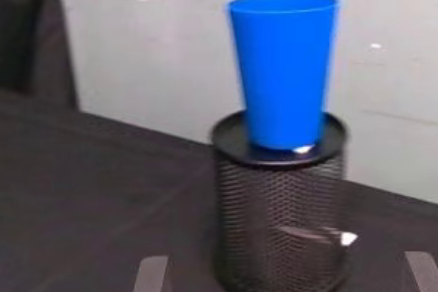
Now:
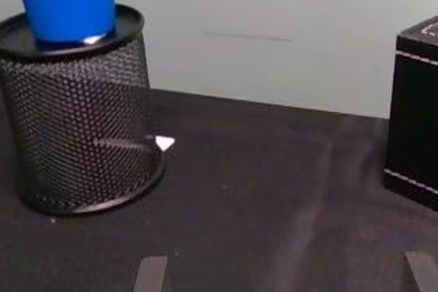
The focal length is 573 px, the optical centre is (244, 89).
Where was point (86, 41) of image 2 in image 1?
[296, 151]
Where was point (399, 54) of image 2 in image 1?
out of view
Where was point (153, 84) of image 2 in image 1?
hidden
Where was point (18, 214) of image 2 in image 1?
out of view
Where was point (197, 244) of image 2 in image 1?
out of view
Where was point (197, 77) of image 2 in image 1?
[356, 152]
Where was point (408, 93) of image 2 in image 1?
out of view
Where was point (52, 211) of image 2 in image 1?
out of view
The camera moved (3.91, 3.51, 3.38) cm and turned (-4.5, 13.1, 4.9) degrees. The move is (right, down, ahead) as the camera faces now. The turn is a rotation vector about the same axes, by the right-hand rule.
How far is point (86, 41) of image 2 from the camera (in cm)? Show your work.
Same point in image 1: (296, 151)
Lens distortion: small
Corrected for the turn = (296, 151) rotated by (4.5, -13.1, -4.9) degrees = (168, 107)
Shift in x = 168 - 86 = 82 px
Pixels from centre = 168 - 244 = -76 px
Depth = (focal length * move right - pixels from centre * move ahead) / shift = (573 * 3.91 - (-76) * 3.38) / 82 = (2240.43 - (-256.88)) / 82 = 2497.31 / 82 = 30.5 cm
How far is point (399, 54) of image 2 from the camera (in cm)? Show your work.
Same point in image 1: out of view, so can't triangulate
Estimated depth ≈ 29.7 cm
